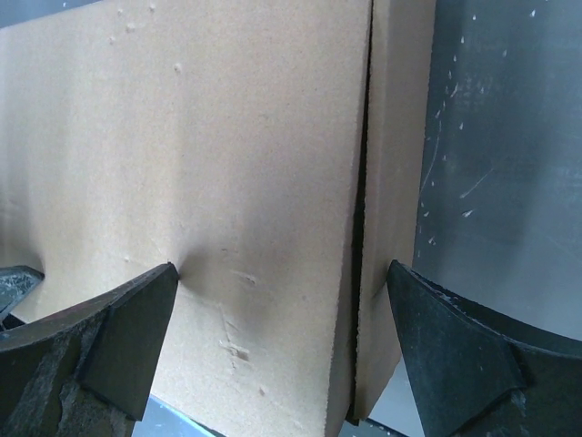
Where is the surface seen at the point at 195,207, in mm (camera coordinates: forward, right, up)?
(145, -39, 6)

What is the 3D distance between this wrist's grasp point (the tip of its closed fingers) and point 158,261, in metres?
0.056

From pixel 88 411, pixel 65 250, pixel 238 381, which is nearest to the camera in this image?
pixel 88 411

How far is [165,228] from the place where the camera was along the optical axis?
0.155m

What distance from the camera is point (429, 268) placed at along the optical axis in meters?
0.185

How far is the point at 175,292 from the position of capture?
0.487 ft

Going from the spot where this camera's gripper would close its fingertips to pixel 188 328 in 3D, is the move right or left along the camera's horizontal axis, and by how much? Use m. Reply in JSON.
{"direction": "left", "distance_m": 0.040}

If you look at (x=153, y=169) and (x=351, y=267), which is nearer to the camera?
(x=351, y=267)

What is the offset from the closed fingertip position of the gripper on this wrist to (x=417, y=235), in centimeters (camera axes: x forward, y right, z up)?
(3.4, 6.9, 1.3)

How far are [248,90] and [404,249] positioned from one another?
0.092m

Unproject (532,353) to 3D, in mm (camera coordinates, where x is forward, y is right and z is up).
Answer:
(64, 44, -24)

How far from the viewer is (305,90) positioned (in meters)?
0.115

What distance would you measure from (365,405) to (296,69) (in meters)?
0.125

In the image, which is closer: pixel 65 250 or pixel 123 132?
pixel 123 132

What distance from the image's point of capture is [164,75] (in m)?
0.147

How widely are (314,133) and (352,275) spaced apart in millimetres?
49

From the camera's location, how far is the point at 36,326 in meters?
0.083

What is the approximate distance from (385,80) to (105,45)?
0.443 feet

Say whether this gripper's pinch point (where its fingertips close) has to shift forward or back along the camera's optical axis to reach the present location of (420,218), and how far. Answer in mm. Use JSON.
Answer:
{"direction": "forward", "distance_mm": 30}

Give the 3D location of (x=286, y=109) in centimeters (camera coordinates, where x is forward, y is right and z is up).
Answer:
(11.9, -0.1, 3.7)

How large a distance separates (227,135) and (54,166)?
0.422 ft

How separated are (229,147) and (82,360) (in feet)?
0.272

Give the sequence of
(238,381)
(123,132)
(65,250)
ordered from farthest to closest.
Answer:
(65,250) > (123,132) > (238,381)

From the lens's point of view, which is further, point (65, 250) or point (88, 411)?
point (65, 250)

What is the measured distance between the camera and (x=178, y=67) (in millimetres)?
142

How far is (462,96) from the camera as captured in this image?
15.1cm

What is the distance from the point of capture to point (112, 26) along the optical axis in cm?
16.2
